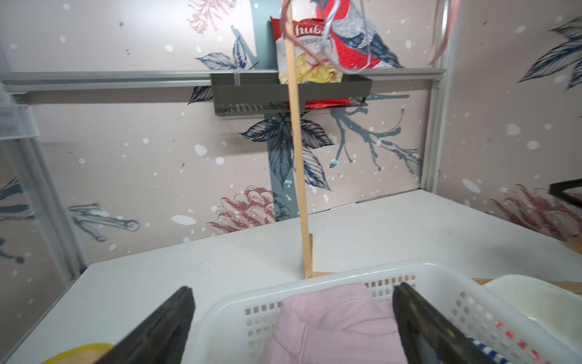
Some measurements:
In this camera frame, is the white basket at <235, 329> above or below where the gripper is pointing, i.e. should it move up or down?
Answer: Down
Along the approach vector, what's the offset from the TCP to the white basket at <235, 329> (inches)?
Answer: ~3 inches
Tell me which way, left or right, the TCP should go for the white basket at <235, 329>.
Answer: Left
